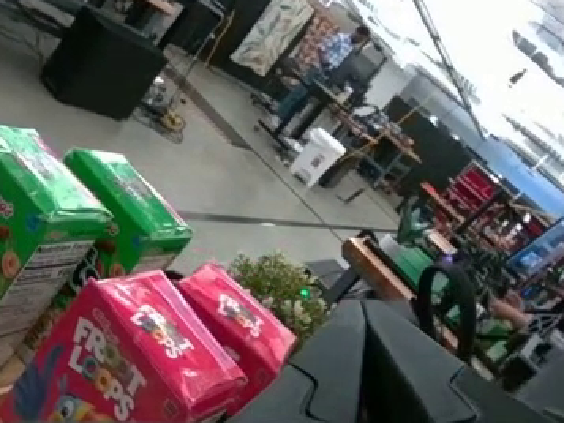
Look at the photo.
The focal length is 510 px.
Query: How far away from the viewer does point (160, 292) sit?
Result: About 0.8 feet.
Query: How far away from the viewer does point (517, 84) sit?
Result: About 15.7 feet.
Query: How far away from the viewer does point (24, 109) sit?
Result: About 10.1 feet.
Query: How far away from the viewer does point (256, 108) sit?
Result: About 20.2 feet.
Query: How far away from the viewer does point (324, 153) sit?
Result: About 18.6 feet.
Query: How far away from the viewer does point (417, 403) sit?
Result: About 0.2 feet.
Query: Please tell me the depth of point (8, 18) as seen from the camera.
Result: About 12.4 feet.
